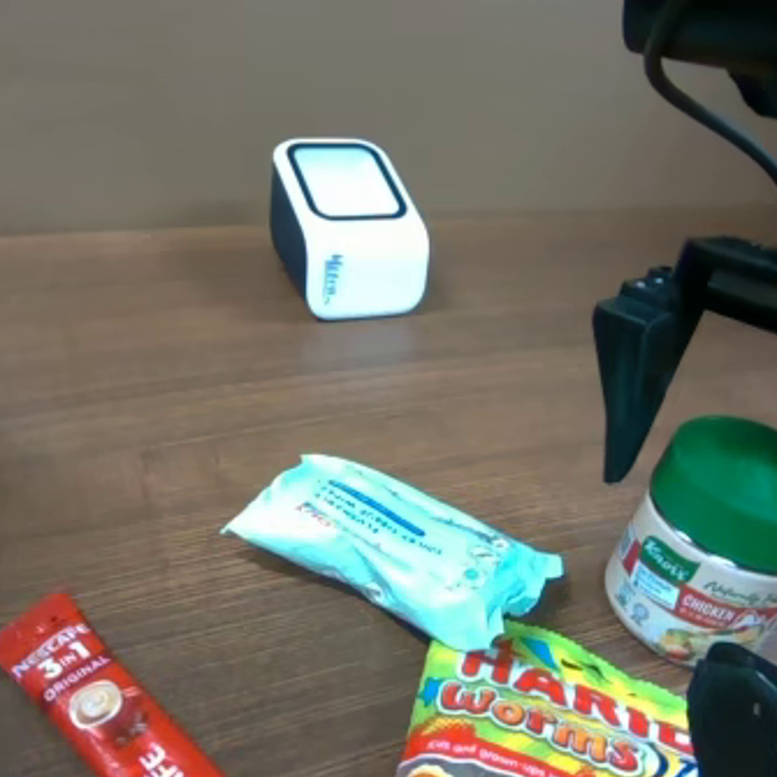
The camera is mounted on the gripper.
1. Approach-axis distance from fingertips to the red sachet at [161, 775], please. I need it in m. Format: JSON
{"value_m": 0.095}
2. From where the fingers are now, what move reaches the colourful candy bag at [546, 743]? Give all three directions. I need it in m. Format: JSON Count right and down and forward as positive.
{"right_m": 0.074, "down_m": 0.130, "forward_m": 0.102}
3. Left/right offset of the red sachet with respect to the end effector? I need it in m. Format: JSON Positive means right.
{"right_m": -0.050}
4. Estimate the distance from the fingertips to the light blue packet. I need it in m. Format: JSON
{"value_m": 0.228}
